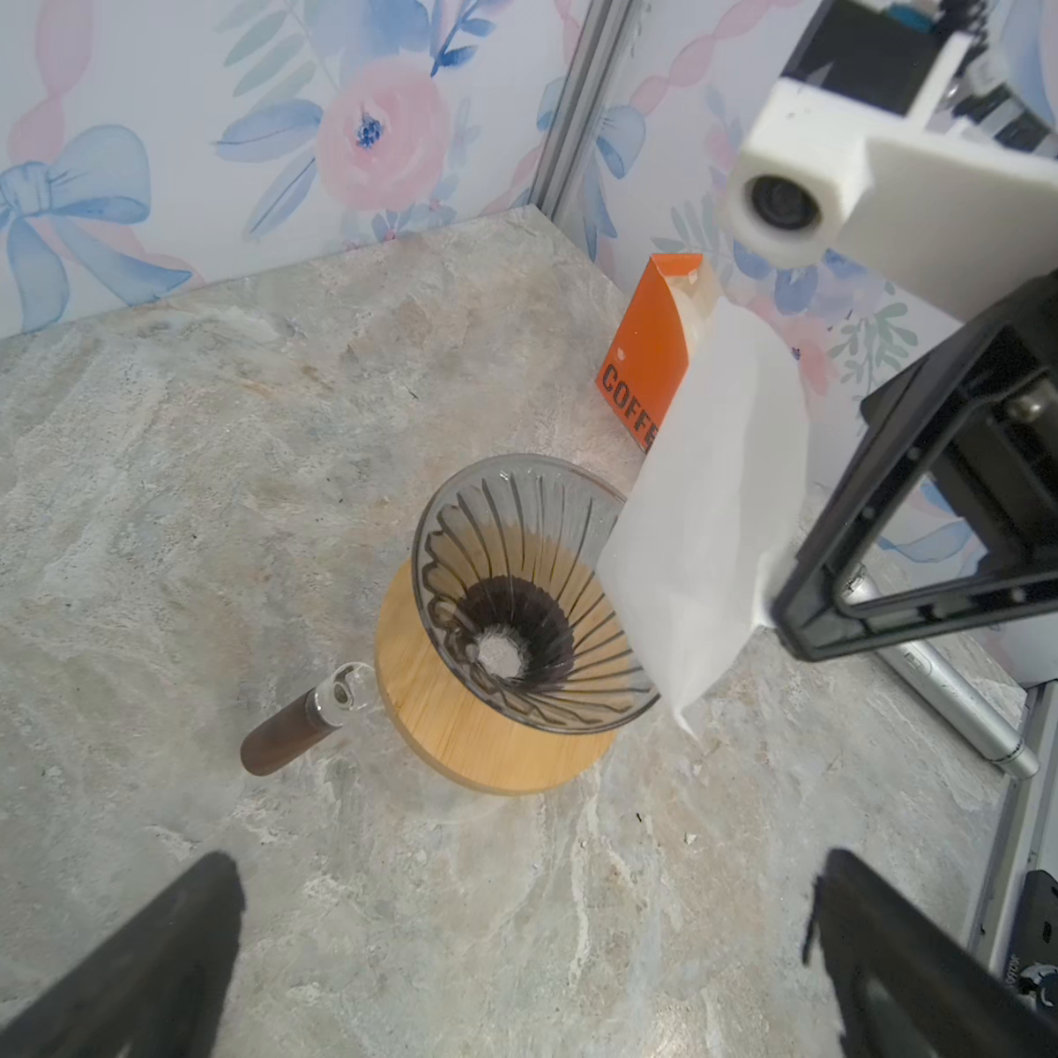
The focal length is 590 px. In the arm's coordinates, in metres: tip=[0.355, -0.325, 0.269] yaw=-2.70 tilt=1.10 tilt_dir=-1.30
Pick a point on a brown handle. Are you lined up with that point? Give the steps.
Brown handle: pixel (293, 729)
Spot straight below the gripper: (366, 951)
Gap right in the picture ~ -0.050 m
Gap up in the picture ~ 0.074 m
Picture right, in the arm's axes = (cos(yaw), sin(yaw)) = (cos(-2.70), sin(-2.70)) = (-0.904, -0.427)
Picture up, in the arm's axes = (-sin(yaw), cos(yaw)) = (0.427, -0.904)
Move = gap right * picture right + gap up * picture up = -0.050 * (-0.904, -0.427) + 0.074 * (0.427, -0.904) = (0.077, -0.046) m
Goal = tip + move = (0.355, -0.325) + (0.077, -0.046) = (0.432, -0.371) m
Distance to move = sqrt(0.077**2 + (-0.046)**2) = 0.090 m
Lined up (within 0.02 m)? 0.090 >= 0.02, so no
